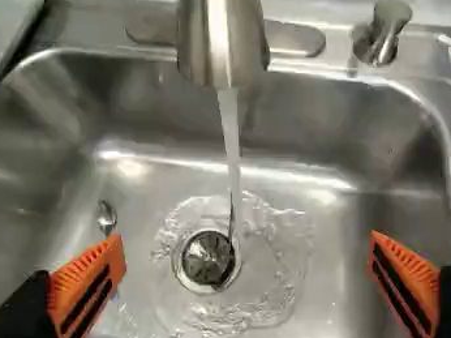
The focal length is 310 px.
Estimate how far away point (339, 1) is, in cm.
42.4
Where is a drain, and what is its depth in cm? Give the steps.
Pixel: (207, 264)
Endpoints: (185, 285), (230, 240)
Size in pixels = √((230 − 185)² + (285 − 240)²) = 64 px
Real size ≈ 10.0 cm
Distance from the camera = focal length × real size / size in pixels = 310 × 10.0 / 64 = 48.4 cm
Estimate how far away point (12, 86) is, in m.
0.387
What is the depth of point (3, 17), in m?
0.422
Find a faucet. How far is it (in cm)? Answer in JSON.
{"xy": [222, 38], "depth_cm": 15.9}
